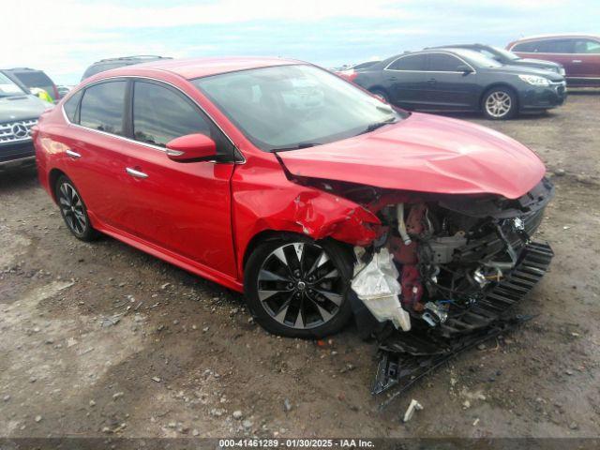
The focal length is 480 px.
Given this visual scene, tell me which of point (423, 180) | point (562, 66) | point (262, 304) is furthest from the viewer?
point (562, 66)

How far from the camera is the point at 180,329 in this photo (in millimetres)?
3305

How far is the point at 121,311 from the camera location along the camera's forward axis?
3.60m

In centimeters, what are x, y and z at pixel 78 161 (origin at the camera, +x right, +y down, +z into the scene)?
(-194, -55, 423)

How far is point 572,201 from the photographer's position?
505 cm

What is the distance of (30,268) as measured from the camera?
440 cm

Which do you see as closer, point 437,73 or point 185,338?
point 185,338

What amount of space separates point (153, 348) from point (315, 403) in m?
1.19

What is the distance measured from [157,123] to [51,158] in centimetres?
180

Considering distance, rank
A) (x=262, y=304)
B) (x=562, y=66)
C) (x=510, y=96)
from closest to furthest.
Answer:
(x=262, y=304), (x=510, y=96), (x=562, y=66)

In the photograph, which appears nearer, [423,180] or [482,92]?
[423,180]

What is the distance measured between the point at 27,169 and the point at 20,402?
5.13 meters

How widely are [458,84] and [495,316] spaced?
8400 mm

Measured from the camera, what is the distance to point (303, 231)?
2.65m

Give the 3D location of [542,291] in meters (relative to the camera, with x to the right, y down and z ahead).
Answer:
(1.69, 0.46, 3.38)

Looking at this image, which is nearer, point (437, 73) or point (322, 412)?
point (322, 412)

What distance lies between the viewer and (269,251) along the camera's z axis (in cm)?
291

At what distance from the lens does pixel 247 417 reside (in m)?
2.51

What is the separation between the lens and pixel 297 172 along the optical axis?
8.78 feet

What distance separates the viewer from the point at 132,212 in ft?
12.4

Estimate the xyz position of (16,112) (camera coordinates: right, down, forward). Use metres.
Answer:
(-4.05, -1.61, 6.90)

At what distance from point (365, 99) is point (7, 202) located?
4992mm

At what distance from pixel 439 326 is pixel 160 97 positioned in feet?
8.02
